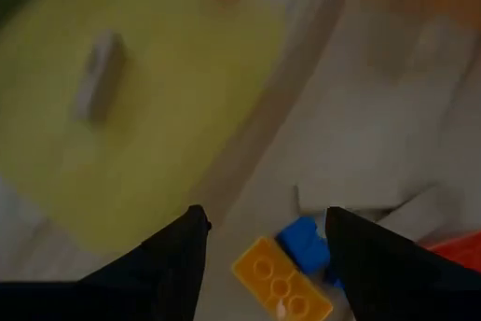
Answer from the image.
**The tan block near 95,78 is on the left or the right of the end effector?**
left

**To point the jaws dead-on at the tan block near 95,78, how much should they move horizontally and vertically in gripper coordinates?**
12.4 centimeters left, 4.2 centimeters up

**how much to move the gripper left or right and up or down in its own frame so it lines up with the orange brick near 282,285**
1.6 centimeters right, 8.1 centimeters down

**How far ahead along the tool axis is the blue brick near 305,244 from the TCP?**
7.0 centimeters

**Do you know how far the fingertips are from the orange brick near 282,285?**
10.2 centimeters

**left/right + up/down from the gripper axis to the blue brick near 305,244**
3.0 centimeters right, 5.6 centimeters down

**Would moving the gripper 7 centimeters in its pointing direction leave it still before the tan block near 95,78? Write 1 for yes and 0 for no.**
1

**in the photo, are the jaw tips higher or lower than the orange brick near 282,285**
higher

